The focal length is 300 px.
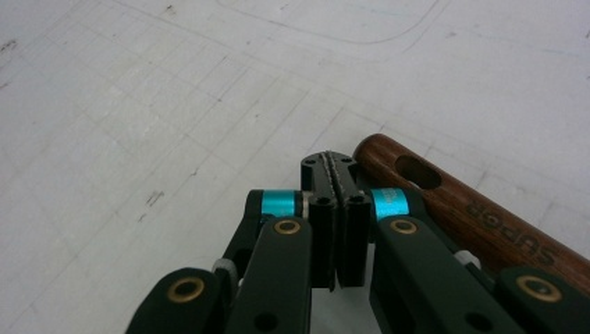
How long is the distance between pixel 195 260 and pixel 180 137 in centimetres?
6.0

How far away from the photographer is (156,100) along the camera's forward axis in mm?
157

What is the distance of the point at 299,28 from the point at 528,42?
0.320 ft

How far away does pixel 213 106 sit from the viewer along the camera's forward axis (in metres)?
0.14

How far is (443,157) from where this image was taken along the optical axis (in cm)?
10.2

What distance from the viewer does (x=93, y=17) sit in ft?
0.73

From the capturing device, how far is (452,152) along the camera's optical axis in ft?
0.34

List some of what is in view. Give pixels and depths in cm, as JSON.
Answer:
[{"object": "brown wooden ladle handle", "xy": [480, 215], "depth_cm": 7.5}]

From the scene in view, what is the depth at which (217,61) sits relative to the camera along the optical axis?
0.521ft

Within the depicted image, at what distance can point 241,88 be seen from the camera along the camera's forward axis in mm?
144

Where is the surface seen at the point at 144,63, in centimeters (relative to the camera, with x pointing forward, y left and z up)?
(17.7, 8.9, 6.1)

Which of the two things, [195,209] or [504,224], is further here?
[195,209]

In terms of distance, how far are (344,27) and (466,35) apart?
5.3 cm

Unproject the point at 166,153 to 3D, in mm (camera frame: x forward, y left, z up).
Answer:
(138, 59, 6)

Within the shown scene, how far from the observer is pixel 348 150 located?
0.11m

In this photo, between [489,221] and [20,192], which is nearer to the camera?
[489,221]

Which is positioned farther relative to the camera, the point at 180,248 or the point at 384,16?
the point at 384,16

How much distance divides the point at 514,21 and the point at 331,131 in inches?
3.38
